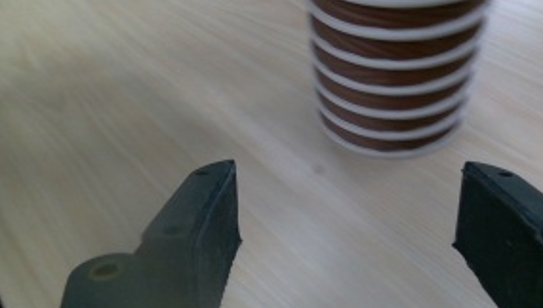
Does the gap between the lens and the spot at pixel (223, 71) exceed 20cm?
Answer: Yes.
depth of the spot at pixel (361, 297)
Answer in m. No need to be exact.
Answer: 0.17m.
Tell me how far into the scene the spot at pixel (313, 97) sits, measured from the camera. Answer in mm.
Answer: 261mm.
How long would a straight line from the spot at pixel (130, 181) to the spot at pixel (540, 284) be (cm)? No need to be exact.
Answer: 21cm.
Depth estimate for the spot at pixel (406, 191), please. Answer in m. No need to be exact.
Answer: 0.20m.
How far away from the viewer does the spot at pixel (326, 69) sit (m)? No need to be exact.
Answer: 0.20m.
